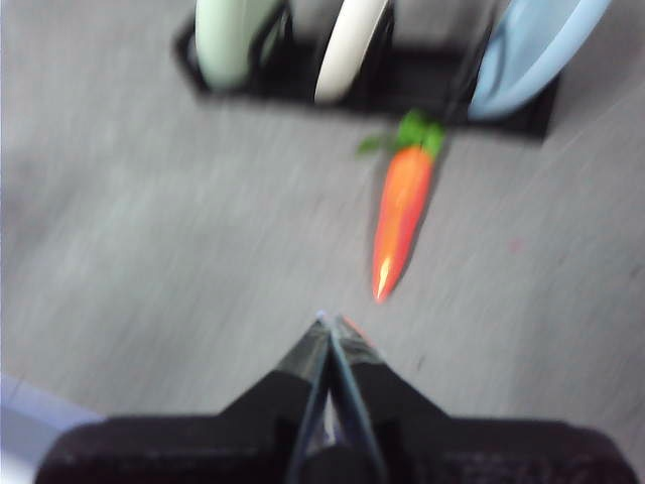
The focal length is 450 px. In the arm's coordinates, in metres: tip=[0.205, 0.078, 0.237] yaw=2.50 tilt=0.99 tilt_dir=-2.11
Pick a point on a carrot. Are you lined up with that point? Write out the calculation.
Carrot: pixel (419, 138)
Spot straight below the gripper: (371, 462)
Offset right in the image ≈ 0.059 m
Offset up in the image ≈ 0.271 m
Image right, in the arm's axes = (cos(yaw), sin(yaw)) = (cos(2.50), sin(2.50)) = (-0.801, 0.598)
Image up, in the arm's axes = (-sin(yaw), cos(yaw)) = (-0.598, -0.801)
Move = offset right × image right + offset up × image up = 0.059 × (-0.801, 0.598) + 0.271 × (-0.598, -0.801) = (-0.209, -0.182) m
New position = tip + move = (0.205, 0.078) + (-0.209, -0.182) = (-0.004, -0.104) m
Length of the move = √((-0.209)² + (-0.182)²) = 0.277 m
Lined up (within 0.02 m)? 0.277 ≥ 0.02, so no
